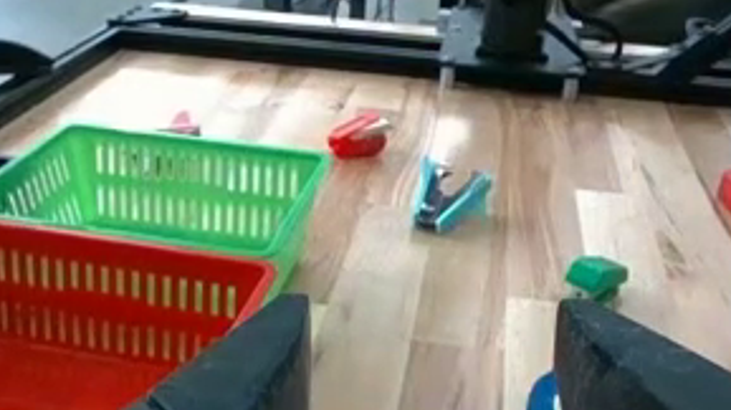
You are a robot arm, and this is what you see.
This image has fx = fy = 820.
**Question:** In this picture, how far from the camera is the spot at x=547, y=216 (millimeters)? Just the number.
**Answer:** 517

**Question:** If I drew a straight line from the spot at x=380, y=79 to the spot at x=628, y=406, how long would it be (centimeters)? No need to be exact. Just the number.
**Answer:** 67

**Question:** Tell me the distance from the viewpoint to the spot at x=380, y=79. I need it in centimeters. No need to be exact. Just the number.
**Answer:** 74

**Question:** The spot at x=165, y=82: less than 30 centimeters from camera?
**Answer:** no

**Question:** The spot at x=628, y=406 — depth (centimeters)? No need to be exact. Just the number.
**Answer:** 8

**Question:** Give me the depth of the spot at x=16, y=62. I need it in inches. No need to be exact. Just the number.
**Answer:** 25

